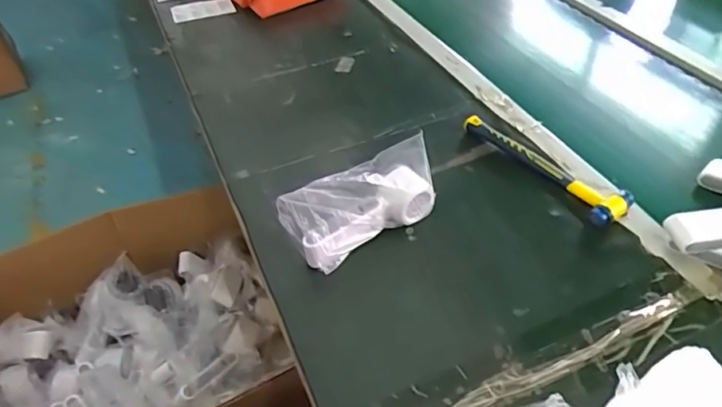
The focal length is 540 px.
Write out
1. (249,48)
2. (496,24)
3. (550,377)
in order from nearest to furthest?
(550,377), (249,48), (496,24)

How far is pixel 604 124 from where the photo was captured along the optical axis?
169.7 centimetres

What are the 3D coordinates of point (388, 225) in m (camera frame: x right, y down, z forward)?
(0.033, 0.026, 0.643)

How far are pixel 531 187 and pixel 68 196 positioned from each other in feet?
5.823

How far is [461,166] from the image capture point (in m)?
0.736

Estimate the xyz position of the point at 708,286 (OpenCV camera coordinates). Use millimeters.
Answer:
(367, 88, 573)

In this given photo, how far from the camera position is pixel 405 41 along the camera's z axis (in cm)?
99.1

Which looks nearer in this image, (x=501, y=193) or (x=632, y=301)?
(x=632, y=301)

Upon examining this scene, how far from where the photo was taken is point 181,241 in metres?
0.964

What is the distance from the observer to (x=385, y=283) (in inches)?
23.96

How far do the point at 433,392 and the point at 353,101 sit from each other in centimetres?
49.3

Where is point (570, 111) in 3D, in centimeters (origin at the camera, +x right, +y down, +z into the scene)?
(64.7, -28.4, 167.1)

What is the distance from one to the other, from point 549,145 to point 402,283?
30.8 cm

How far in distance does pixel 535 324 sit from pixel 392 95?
439 millimetres

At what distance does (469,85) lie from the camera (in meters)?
0.852

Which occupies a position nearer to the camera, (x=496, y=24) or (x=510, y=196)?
(x=510, y=196)

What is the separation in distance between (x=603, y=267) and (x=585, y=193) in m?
0.099

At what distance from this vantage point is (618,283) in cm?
58.1

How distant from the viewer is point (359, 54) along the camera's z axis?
0.952 m

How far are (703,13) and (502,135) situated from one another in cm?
79.2

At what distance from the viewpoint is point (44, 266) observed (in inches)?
35.99

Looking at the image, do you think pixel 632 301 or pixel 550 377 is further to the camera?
pixel 632 301

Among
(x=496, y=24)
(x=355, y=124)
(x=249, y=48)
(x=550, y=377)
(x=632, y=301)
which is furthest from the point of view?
(x=496, y=24)
